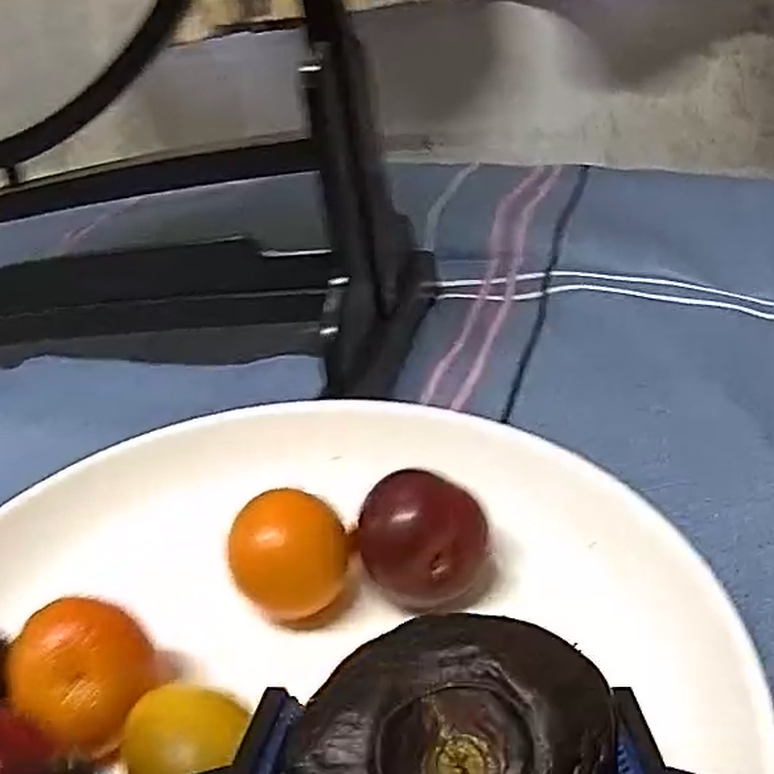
To slide the dark wrinkled fruit located at (449, 769) horizontally in the image until it touches the orange fruit located at (288, 548), which way does the dark wrinkled fruit located at (449, 769) move, left or right?
Options: right | left
Answer: left
Going from the bottom of the image toward the top, which do you get to later: the orange fruit located at (288, 548) or the dark wrinkled fruit located at (449, 769)?
Options: the dark wrinkled fruit | the orange fruit
Answer: the orange fruit
From the viewpoint of someone facing the lens, which side is the orange fruit located at (288, 548) on when compared to the dark wrinkled fruit located at (449, 769), left or right?
Options: right | left
Answer: right
Advising a photographer using on-camera flash on two matching objects: which risks being underexposed, the orange fruit located at (288, 548) or the dark wrinkled fruit located at (449, 769)?
Options: the orange fruit | the dark wrinkled fruit
Answer: the orange fruit
